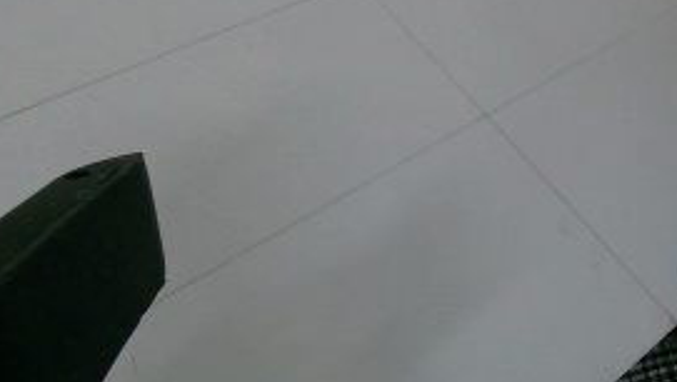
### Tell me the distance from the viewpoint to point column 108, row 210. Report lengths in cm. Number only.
7.9

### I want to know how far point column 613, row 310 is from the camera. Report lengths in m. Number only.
0.184

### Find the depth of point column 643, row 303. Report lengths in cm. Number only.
18.6

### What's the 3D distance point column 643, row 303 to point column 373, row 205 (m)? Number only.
0.105

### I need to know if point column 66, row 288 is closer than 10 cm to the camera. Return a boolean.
true

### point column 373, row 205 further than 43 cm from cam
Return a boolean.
false

